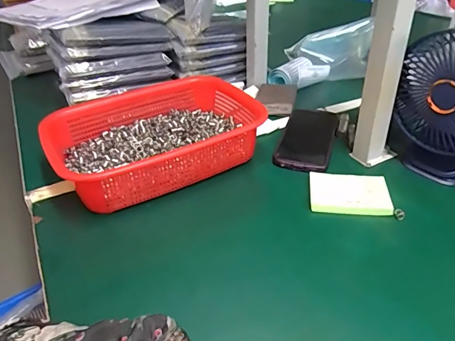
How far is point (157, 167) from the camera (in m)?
0.52
